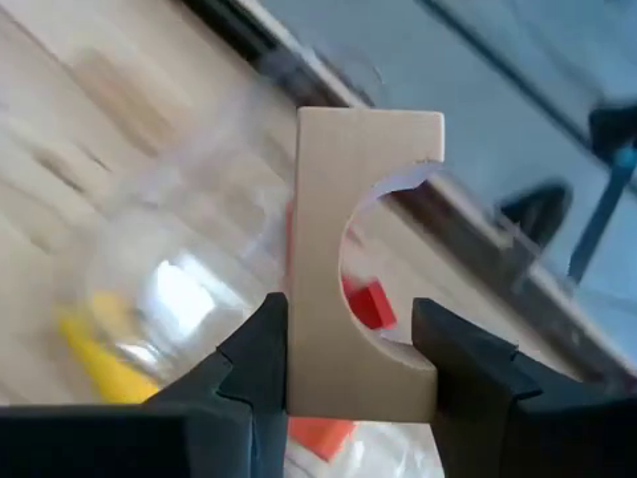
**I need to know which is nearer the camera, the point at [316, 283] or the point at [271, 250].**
point at [316, 283]

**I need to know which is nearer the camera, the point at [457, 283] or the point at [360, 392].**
point at [360, 392]

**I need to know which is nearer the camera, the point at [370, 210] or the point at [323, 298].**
point at [323, 298]

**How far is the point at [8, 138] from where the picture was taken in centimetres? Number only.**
24.8

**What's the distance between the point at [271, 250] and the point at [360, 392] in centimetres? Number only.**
19.8

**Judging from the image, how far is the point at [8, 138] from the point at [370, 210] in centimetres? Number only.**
23.1

